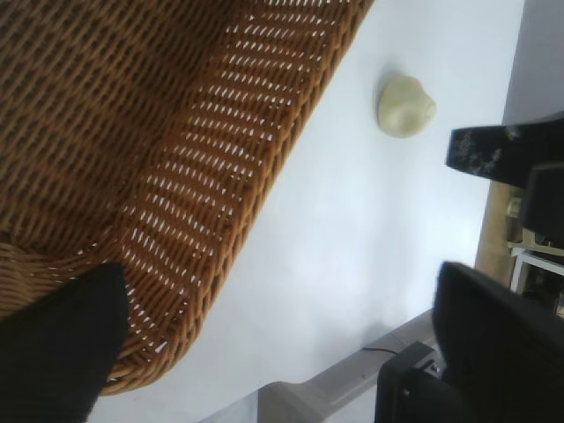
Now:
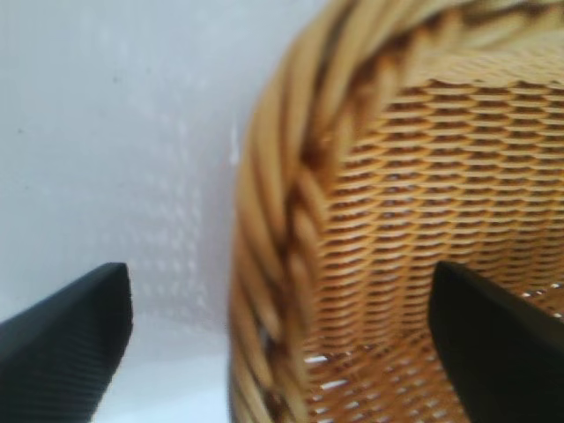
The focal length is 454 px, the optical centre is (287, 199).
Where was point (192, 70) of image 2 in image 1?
out of view
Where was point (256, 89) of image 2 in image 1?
out of view
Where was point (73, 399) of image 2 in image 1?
on the gripper
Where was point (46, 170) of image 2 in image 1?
out of view
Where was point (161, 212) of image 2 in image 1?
out of view
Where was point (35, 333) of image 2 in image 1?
on the gripper
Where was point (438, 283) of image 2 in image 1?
on the gripper
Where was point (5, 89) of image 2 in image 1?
out of view
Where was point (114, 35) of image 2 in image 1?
out of view
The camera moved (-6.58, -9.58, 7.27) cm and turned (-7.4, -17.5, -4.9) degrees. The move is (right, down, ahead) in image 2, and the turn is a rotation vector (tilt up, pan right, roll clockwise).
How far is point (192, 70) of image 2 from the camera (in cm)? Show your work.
In image 1: out of view, so can't triangulate
Depth ≈ 15.1 cm
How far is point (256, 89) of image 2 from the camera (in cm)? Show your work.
In image 1: out of view, so can't triangulate
Depth ≈ 16.2 cm
